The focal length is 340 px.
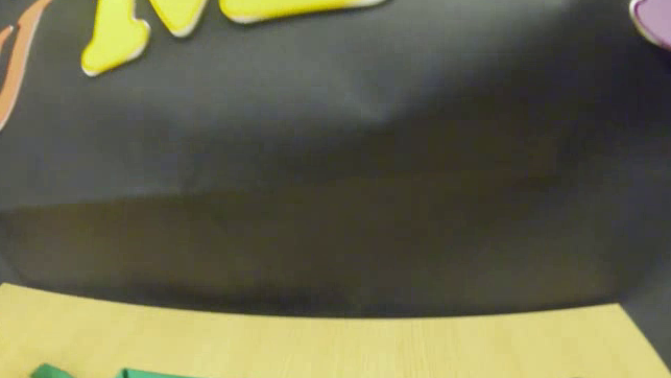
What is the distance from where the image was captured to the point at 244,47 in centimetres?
26.0

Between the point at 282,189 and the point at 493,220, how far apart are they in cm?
19.7

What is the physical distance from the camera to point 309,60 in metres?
0.26

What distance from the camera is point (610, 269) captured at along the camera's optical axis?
293 mm

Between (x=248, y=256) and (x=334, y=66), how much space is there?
0.736ft

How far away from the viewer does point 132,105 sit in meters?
0.29

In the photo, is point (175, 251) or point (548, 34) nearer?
point (548, 34)

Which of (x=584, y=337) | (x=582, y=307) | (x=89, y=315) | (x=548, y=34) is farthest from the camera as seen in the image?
(x=89, y=315)

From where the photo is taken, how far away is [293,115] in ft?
0.89

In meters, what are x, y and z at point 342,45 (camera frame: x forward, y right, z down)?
(0.249, 0.005, -0.133)

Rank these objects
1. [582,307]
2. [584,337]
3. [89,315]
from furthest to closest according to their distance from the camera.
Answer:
[89,315]
[582,307]
[584,337]

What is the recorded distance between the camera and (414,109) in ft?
0.84

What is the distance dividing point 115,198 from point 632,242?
598 millimetres

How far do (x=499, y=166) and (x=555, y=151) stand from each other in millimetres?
60

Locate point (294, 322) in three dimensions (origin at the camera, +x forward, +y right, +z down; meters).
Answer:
(0.349, -0.047, 0.168)

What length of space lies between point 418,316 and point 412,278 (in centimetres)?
6.9

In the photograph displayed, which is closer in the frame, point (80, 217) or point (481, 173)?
point (481, 173)

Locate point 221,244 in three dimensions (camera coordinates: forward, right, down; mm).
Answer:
(331, -119, 62)

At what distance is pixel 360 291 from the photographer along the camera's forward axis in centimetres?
34.2

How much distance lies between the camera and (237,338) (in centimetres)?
32.2

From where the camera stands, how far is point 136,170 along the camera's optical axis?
1.003 feet

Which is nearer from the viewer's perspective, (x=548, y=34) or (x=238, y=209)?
(x=548, y=34)

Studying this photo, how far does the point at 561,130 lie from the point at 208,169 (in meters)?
0.32
